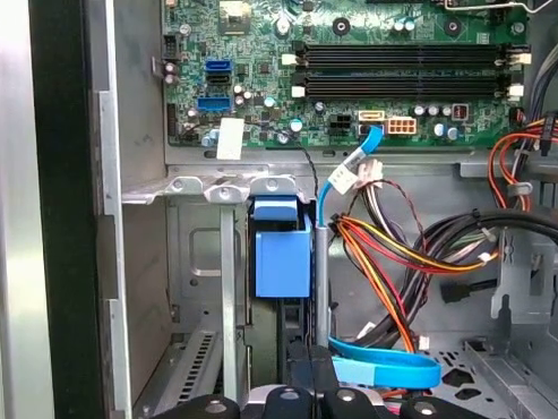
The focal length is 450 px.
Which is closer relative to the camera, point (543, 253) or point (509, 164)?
point (543, 253)

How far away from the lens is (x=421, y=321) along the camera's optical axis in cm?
34.5

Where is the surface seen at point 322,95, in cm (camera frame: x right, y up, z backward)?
(2.9, 7.7, -30.0)

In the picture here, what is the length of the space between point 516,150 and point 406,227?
0.09 metres

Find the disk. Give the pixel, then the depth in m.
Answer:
(322,290), 0.191 m

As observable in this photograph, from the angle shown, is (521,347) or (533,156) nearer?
(533,156)

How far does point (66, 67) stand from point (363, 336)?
0.698ft

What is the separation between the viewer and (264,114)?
307 millimetres

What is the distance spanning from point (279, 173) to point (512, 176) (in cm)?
15.7

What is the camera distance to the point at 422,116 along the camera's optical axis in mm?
305

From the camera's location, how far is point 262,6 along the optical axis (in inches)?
11.75

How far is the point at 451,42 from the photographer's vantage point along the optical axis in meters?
0.30

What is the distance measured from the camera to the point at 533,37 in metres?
0.31

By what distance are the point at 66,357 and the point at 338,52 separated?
23.9 centimetres

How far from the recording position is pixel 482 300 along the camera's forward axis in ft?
1.12

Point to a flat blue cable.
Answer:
(384,372)

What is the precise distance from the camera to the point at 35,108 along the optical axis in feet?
0.51

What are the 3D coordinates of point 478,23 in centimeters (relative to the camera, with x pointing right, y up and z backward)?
(13.6, 12.7, -29.9)

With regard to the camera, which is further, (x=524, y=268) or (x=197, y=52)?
(x=197, y=52)
